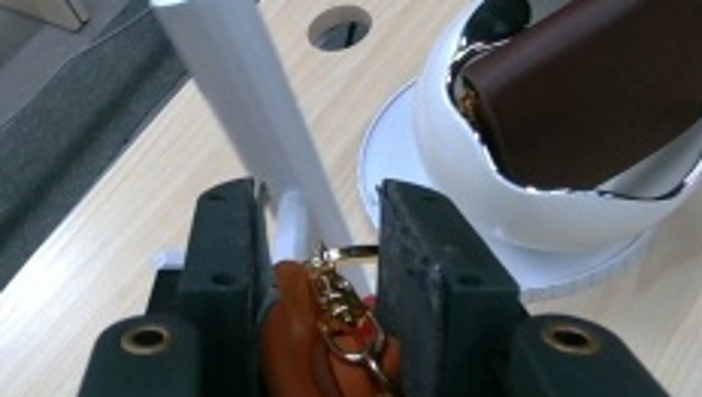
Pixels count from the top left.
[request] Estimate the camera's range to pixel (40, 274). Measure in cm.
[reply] 41.8 cm
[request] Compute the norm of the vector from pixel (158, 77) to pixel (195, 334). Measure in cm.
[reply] 155.3 cm
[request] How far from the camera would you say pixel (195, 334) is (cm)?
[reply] 7.0 cm
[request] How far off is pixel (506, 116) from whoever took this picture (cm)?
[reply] 27.9 cm
